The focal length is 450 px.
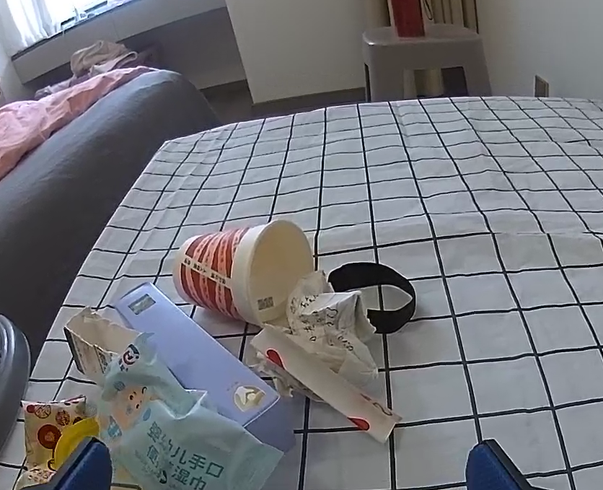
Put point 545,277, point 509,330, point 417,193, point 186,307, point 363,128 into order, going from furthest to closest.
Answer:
point 363,128, point 417,193, point 186,307, point 545,277, point 509,330

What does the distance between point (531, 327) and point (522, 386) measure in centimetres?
4.8

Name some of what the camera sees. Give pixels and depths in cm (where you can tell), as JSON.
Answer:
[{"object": "purple box", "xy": [203, 362], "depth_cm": 22.4}, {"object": "grey stool", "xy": [423, 59], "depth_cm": 93.4}, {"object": "black band", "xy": [380, 297]}, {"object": "red bottle", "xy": [407, 1], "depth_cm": 93.8}, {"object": "red-striped paper cup", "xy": [247, 268], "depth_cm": 25.5}]

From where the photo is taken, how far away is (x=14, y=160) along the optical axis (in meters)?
0.717

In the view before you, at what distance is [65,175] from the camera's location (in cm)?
71.7

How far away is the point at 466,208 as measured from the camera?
1.195ft

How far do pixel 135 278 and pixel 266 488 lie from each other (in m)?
0.238

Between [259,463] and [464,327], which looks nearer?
[259,463]

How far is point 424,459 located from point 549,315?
133 mm

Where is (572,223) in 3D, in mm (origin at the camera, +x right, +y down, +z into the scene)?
(228, -27, 326)

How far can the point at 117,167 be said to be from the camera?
0.856m

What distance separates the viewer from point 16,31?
81.89 inches

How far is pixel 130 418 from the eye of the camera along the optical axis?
18.6cm

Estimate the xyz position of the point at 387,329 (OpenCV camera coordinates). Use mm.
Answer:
(54, 52, 270)

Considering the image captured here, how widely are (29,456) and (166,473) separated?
0.415 feet

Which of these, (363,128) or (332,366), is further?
(363,128)

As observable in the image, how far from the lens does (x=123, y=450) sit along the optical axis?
17.7 centimetres

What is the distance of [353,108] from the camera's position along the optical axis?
61.8cm
